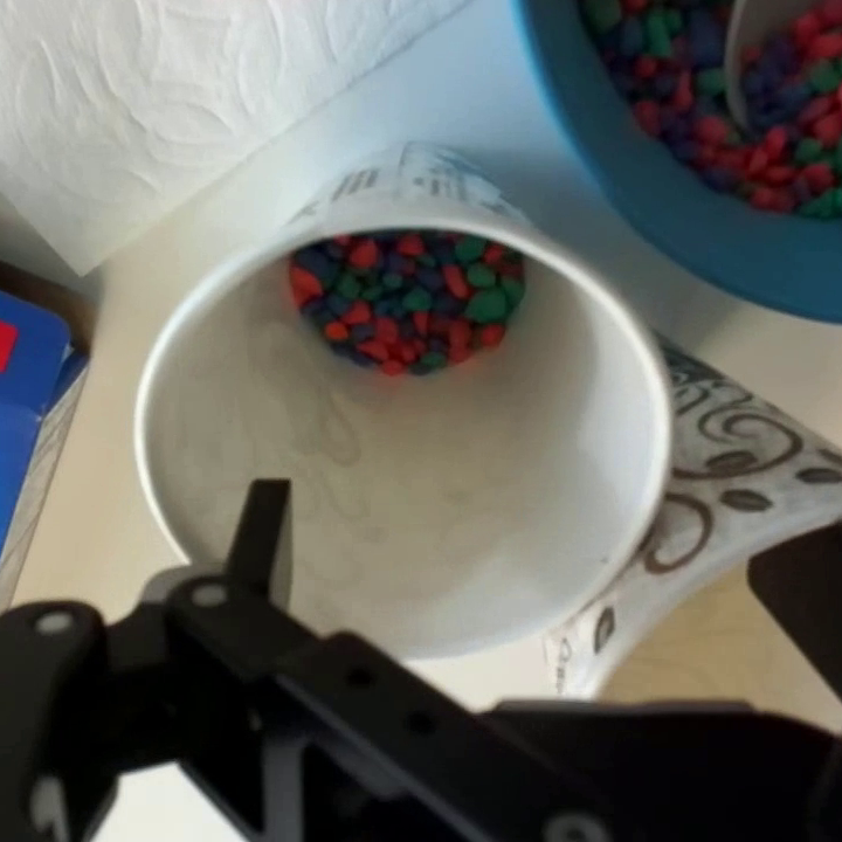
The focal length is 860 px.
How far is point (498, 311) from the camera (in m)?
0.227
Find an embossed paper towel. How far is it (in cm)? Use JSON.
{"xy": [110, 97], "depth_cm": 22.3}
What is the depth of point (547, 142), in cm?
22.3
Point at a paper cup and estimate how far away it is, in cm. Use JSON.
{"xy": [478, 469], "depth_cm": 20.1}
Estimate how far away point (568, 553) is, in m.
0.161
